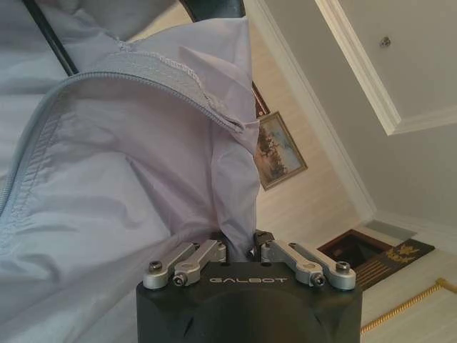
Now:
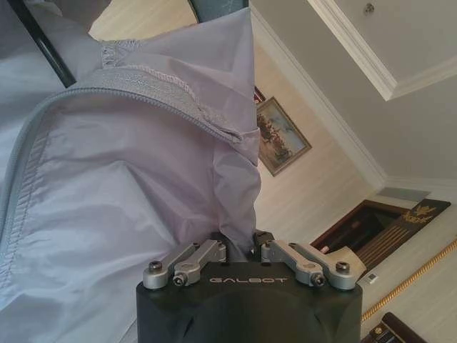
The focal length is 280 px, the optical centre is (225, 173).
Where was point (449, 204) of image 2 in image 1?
[433, 248]
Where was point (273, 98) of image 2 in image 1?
[277, 112]
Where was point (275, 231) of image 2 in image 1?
hidden
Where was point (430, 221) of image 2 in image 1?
[411, 262]
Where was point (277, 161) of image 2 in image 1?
[271, 176]
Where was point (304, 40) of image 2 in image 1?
[318, 62]
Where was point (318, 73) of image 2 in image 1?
[325, 97]
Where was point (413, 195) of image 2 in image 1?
[400, 233]
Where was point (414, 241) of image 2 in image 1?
[393, 279]
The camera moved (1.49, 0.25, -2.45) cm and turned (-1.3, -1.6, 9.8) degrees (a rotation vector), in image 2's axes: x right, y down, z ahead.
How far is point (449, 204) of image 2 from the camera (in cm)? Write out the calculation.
In image 1: (433, 248)
Lens distortion: small
With the camera's turn undone = (433, 248) rotated by (1.3, 1.6, -9.8) degrees = (454, 205)
Parallax in x = 454 - 449 = 5 px, too small to triangulate
Estimated depth ≈ 239.4 cm
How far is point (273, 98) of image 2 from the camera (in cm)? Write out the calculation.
In image 1: (277, 112)
Lens distortion: small
With the camera's turn undone = (277, 112) rotated by (1.3, 1.6, -9.8) degrees = (274, 96)
Parallax in y = 96 - 98 = -2 px, too small to triangulate
Estimated depth ≈ 354.7 cm
